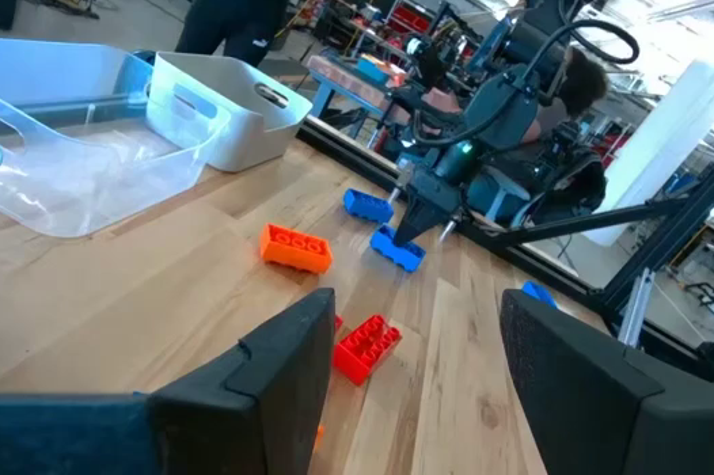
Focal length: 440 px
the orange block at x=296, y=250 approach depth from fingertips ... 27.5cm
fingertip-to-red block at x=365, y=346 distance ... 24.6cm
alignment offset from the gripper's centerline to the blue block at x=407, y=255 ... right 1.5cm; down 14.9cm
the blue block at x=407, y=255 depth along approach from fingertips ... 39.3cm
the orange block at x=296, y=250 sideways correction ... left 9.2cm
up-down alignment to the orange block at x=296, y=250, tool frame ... down 9.5cm
